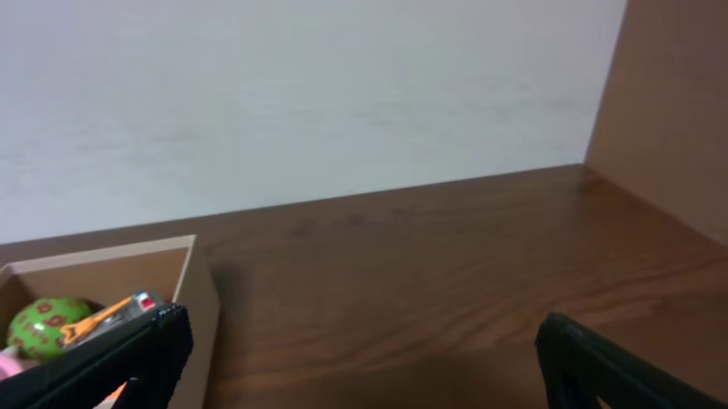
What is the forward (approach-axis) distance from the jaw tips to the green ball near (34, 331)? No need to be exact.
about 19 centimetres

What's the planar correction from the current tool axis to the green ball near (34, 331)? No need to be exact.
30 centimetres left / 18 centimetres down

